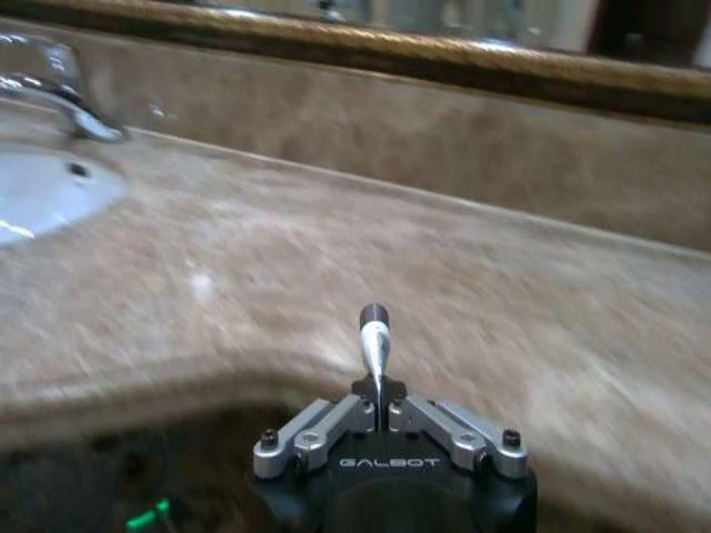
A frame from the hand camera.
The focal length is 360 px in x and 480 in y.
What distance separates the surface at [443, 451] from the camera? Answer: About 130 mm.
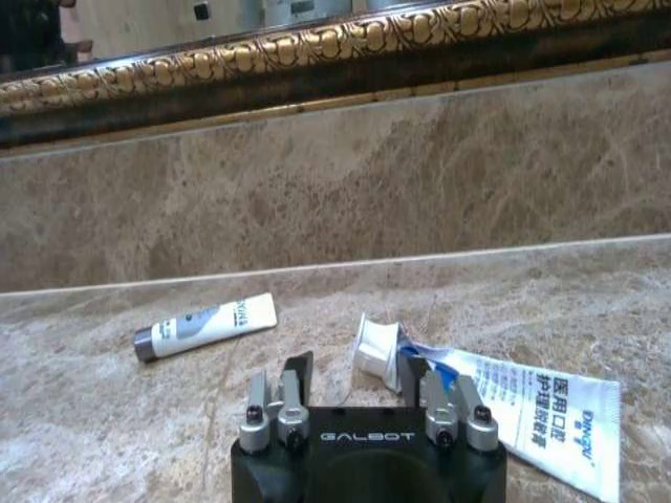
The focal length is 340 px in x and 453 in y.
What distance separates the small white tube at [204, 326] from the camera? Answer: About 291 mm.
